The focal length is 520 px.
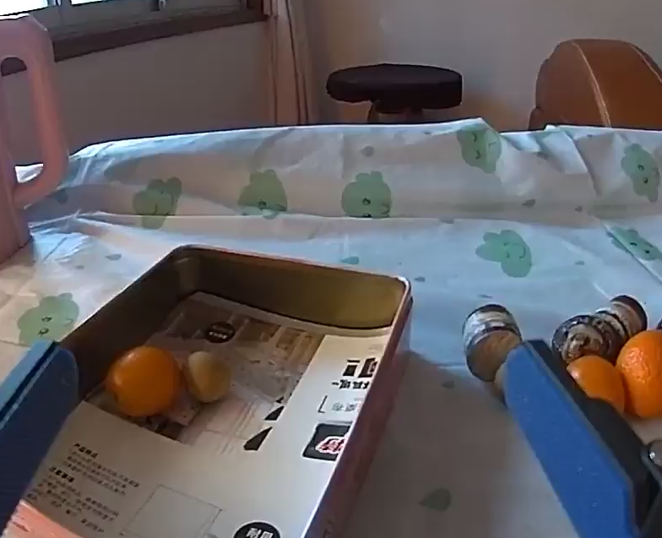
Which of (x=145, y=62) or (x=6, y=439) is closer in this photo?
(x=6, y=439)

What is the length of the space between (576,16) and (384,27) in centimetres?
97.2

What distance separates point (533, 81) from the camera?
7.426ft

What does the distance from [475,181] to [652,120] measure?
102.2cm

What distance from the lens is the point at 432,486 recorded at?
0.212 m

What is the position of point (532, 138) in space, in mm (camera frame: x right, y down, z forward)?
(203, -124, 476)

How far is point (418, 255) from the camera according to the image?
1.292 feet

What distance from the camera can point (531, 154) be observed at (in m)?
0.456

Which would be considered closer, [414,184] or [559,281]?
[559,281]

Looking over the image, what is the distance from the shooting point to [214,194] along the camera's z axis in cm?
45.5

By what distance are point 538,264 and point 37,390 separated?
1.172 feet

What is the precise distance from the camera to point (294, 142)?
47.3 cm

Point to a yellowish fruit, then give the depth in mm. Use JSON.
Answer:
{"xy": [207, 376], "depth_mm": 248}

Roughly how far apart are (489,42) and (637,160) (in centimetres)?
209.5

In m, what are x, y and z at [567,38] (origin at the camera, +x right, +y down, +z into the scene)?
(1.161, -1.057, 2.114)

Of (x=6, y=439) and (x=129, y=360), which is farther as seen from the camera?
(x=129, y=360)

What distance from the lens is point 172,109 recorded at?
1712mm

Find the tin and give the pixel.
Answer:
(371, 380)

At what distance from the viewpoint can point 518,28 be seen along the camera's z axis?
7.120 ft
